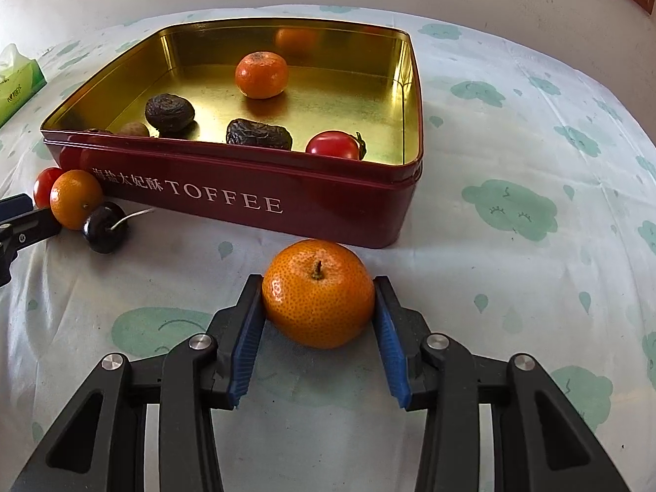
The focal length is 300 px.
Pushing the mandarin to the red toffee tin at column 231, row 201 moves it, in depth from the camera, closer
the depth move for the orange at column 318, row 297 to reach the small tomato at column 333, row 145, relative to the camera, is farther
If the robot picked up the red toffee tin at column 231, row 201, it would carry it to the small tomato at column 333, row 145 by moving it to the right in the frame.
The vertical direction in the picture that takes the orange at column 318, row 297 to the mandarin is up.
